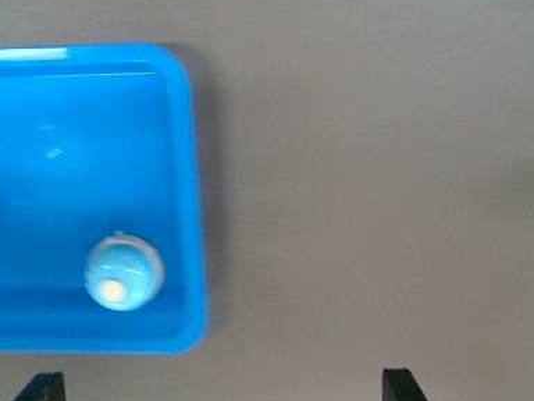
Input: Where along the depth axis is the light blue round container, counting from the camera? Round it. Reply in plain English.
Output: The z-distance from the camera to the light blue round container is 44 cm.
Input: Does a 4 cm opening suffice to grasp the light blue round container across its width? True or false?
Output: false
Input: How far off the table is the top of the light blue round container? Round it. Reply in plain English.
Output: Measured up from the table, the highest point of the light blue round container is at 4 cm.
